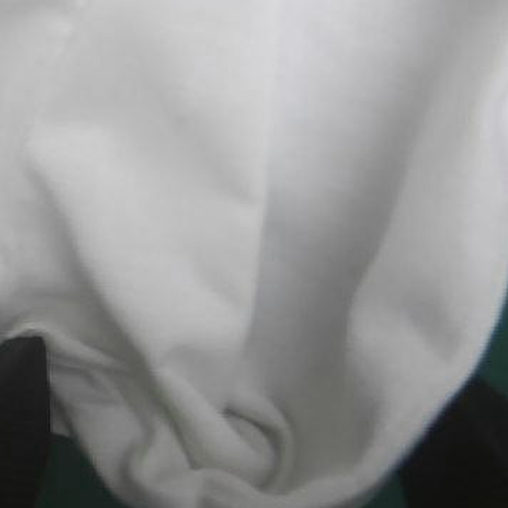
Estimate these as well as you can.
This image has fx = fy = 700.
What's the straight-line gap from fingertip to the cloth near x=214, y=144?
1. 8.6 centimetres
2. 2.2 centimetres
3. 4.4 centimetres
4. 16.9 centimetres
3.
